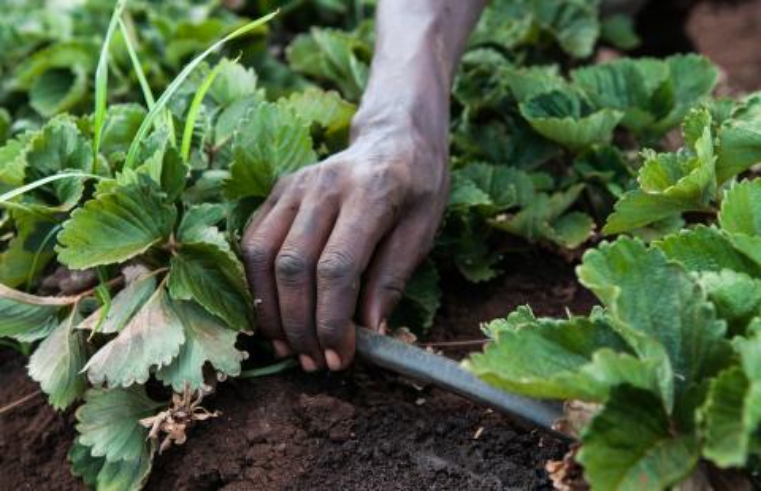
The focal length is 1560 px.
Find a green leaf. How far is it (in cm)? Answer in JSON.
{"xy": [560, 360], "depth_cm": 81.5}
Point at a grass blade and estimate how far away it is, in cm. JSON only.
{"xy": [179, 83], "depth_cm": 102.8}
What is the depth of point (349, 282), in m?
0.97
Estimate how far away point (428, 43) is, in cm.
112.2
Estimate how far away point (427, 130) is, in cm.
106.6
